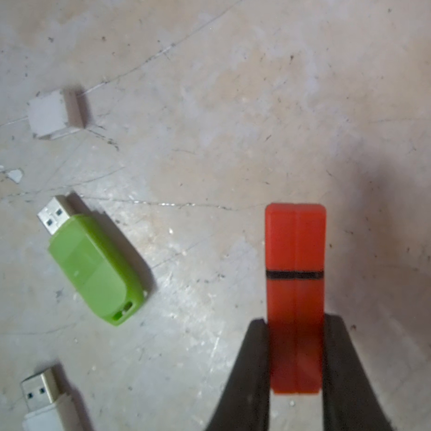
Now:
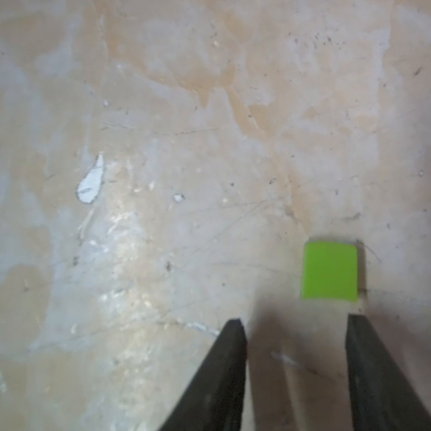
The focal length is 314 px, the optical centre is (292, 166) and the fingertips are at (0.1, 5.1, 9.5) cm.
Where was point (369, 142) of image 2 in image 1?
out of view
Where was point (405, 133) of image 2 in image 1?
out of view
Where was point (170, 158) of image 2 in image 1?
out of view
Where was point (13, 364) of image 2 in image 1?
out of view
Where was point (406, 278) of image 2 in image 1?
[8, 108]
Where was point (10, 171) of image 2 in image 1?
out of view
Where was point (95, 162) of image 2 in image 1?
out of view
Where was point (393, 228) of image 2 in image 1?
out of view
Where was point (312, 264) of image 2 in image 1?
out of view
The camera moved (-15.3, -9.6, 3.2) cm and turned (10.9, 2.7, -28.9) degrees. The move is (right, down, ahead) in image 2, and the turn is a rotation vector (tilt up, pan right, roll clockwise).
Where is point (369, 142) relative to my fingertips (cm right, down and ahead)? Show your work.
In image 1: out of view, so can't triangulate
Depth ~ 12.0 cm
Right of the camera = (x - centre x) * depth / focal length = (369 - 292) * 12.0 / 314 = 2.9 cm
Down from the camera = (y - centre y) * depth / focal length = (142 - 166) * 12.0 / 314 = -0.9 cm
From the fingertips = (right, down, depth) - fingertips = (2.9, -0.9, 12.0) - (0.1, 5.1, 9.5) = (2.8, -6.0, 2.5) cm
Between the fingers? no
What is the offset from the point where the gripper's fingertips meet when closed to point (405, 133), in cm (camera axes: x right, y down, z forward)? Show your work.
In image 1: out of view, so can't triangulate
Depth ~ 12.1 cm
Right of the camera = (x - centre x) * depth / focal length = (405 - 292) * 12.1 / 314 = 4.4 cm
Down from the camera = (y - centre y) * depth / focal length = (133 - 166) * 12.1 / 314 = -1.3 cm
From the fingertips = (right, down, depth) - fingertips = (4.4, -1.3, 12.1) - (0.1, 5.1, 9.5) = (4.3, -6.4, 2.6) cm
Between the fingers? no
